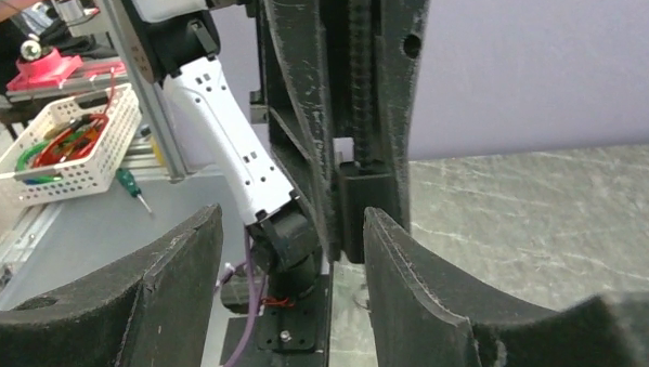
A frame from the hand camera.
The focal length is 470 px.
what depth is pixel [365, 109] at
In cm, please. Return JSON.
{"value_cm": 18.0}
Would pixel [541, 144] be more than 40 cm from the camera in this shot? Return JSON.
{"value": true}
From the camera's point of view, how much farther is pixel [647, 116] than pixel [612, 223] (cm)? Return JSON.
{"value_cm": 12.0}
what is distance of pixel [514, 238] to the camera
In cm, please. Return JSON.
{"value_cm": 66.1}
